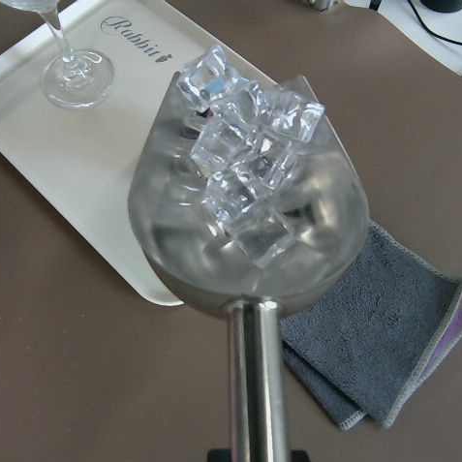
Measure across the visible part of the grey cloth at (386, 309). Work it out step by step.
True size ≈ 13.8 cm
Edges: (316, 398), (425, 262)
Apparent size = √((425 - 316)² + (398 - 262)²) = 174 px
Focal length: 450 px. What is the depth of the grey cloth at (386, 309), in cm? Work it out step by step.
Depth = focal length × true size / apparent size = 450 × 13.8 / 174 = 35.7 cm
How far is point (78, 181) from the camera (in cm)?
39.2
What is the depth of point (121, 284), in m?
0.359
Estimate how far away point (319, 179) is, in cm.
15.0
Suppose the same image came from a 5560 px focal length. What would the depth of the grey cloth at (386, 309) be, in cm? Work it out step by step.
Depth = focal length × true size / apparent size = 5560 × 13.8 / 174 = 441.0 cm
